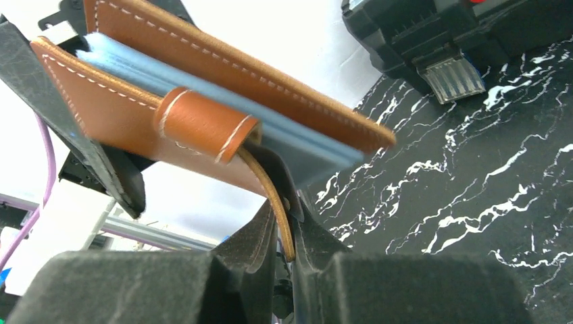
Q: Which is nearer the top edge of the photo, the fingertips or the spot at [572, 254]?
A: the fingertips
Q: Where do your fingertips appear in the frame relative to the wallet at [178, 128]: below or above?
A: below
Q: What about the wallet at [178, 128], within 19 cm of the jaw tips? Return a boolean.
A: true
